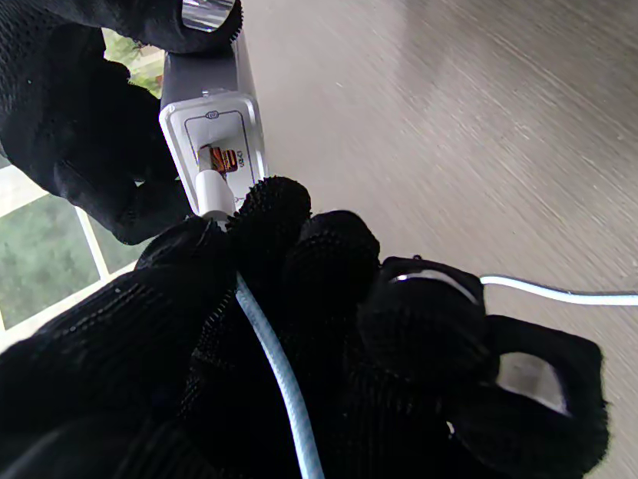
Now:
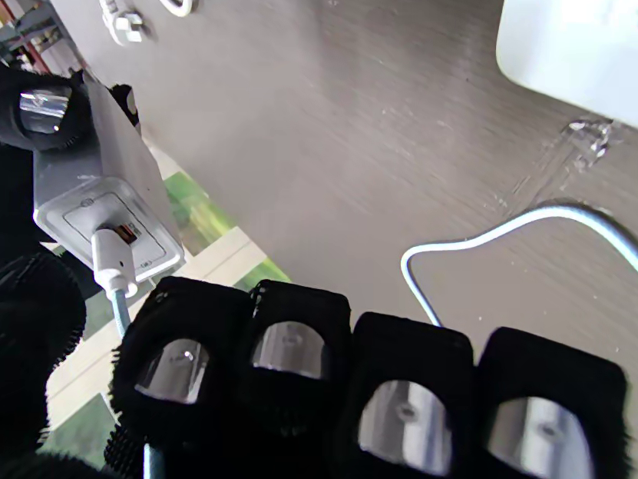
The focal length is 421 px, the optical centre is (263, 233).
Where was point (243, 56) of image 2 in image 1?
[343, 17]
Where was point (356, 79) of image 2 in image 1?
[490, 81]
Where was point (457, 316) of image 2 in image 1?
hidden
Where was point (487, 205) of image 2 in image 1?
[618, 268]
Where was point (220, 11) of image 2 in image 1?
out of view
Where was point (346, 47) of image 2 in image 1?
[491, 40]
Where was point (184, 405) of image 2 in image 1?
moved
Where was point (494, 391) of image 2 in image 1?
on the gripper
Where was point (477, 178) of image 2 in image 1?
[617, 236]
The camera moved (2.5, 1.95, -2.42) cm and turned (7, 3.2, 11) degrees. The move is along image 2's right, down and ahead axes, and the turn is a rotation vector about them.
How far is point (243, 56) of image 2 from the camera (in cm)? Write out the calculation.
Match in image 1: (343, 17)
Lens distortion: small
Corrected for the turn = (343, 17) rotated by (-7, -3.2, -11) degrees = (280, 71)
Parallax in x = 280 - 243 = 37 px
Pixels from centre = 280 - 263 = 17 px
Depth = (focal length * move right - pixels from centre * move ahead) / parallax = (421 * 2.5 - 17 * (-2.42)) / 37 = (1052.5 - (-41.14)) / 37 = 1093.64 / 37 = 29.6 cm
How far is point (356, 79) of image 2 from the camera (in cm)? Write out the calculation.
Match in image 1: (490, 81)
Lens distortion: small
Corrected for the turn = (490, 81) rotated by (-7, -3.2, -11) degrees = (426, 105)
Parallax in x = 426 - 356 = 70 px
Pixels from centre = 426 - 263 = 163 px
Depth = (focal length * move right - pixels from centre * move ahead) / parallax = (421 * 2.5 - 163 * (-2.42)) / 70 = (1052.5 - (-394.46)) / 70 = 1446.96 / 70 = 20.7 cm
